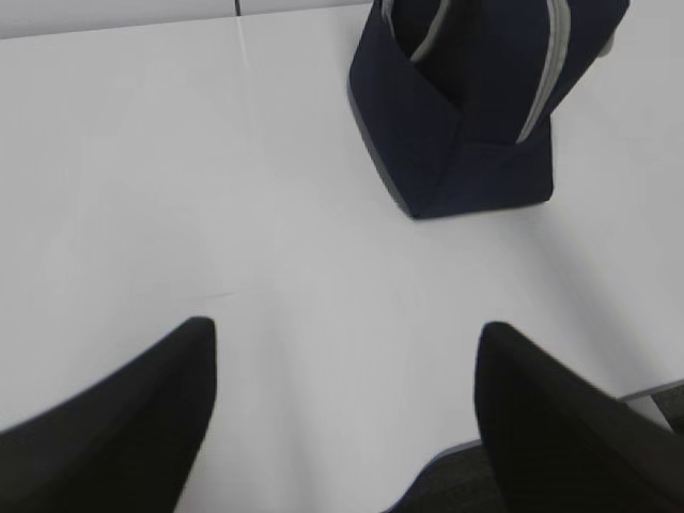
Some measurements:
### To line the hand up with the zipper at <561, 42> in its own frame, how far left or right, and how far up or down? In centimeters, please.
14.6 cm to the right, 6.8 cm up.

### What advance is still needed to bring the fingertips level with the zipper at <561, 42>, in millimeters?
Roughly 287 mm.

